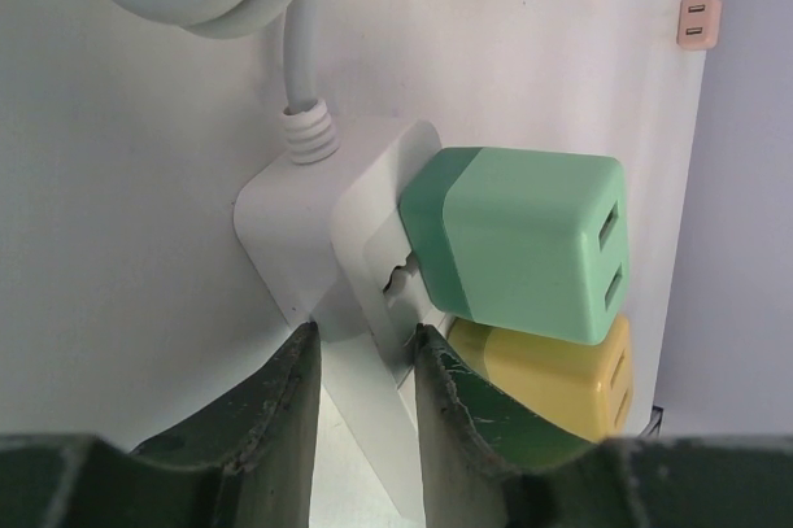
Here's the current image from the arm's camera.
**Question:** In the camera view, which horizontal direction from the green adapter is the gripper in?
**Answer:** left

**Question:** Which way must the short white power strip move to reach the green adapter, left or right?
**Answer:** right

